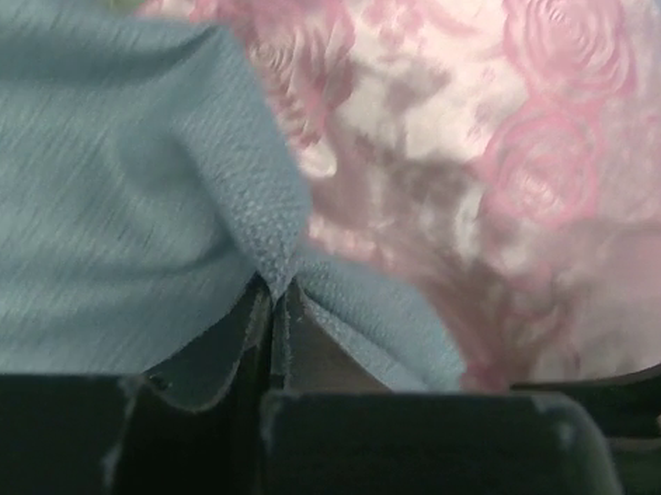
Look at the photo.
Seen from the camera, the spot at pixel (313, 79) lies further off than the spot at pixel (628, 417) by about 5.9cm.
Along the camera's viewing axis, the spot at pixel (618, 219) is 45.5cm out.
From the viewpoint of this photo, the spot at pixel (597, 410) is 36.7cm away.
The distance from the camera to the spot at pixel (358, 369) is 8.5cm.
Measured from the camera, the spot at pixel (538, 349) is 49.5cm away.
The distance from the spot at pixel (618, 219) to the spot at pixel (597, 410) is 16.7cm.
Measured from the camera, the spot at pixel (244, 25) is 41.9cm away.
